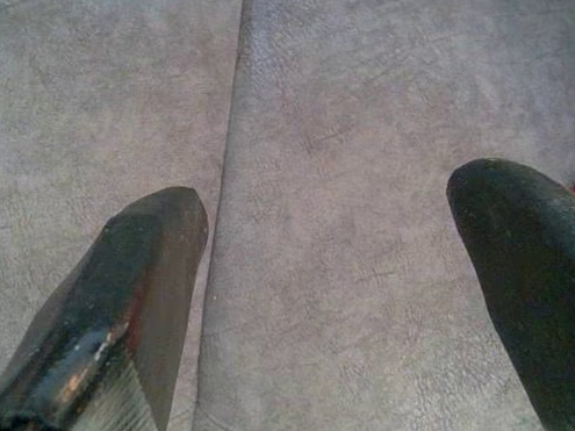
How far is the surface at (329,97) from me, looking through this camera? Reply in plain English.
The picture puts the surface at (329,97) at a depth of 309 mm.

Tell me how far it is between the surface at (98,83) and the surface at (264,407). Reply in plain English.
Between the surface at (98,83) and the surface at (264,407), the distance is 223 mm.

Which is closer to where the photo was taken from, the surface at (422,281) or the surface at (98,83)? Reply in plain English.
In the comparison between the surface at (422,281) and the surface at (98,83), the closer to the camera is the surface at (98,83).

